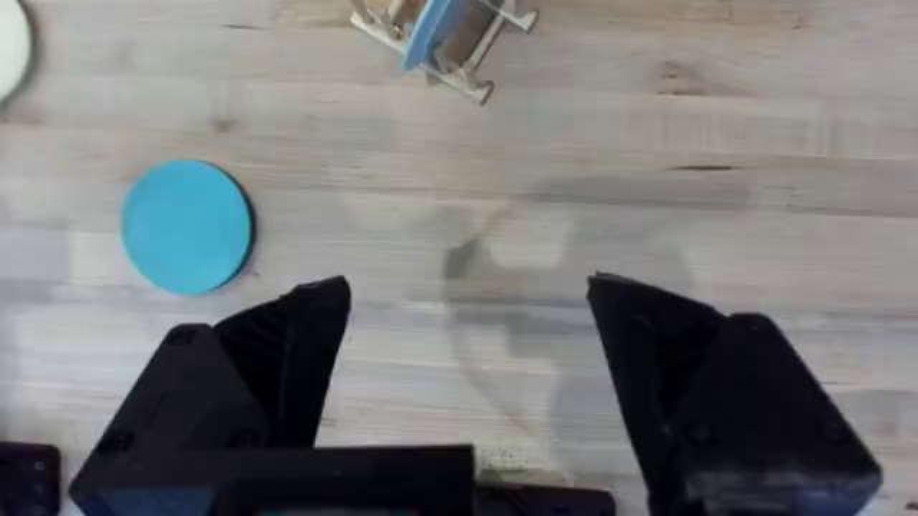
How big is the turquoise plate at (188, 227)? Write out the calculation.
Physical size ≈ 12.1 cm
Edges: (121, 227), (256, 227)
Apparent size = 256 − 121 = 135 px
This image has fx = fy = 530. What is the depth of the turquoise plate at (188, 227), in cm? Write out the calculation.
Depth = focal length × physical size ÷ apparent size = 530 × 12.1 ÷ 135 = 47.5 cm
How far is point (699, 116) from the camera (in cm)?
42.4
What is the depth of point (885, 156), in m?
0.417
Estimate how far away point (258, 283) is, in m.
0.456
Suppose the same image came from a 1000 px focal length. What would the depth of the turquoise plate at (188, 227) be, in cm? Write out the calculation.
Depth = focal length × physical size ÷ apparent size = 1000 × 12.1 ÷ 135 = 89.6 cm
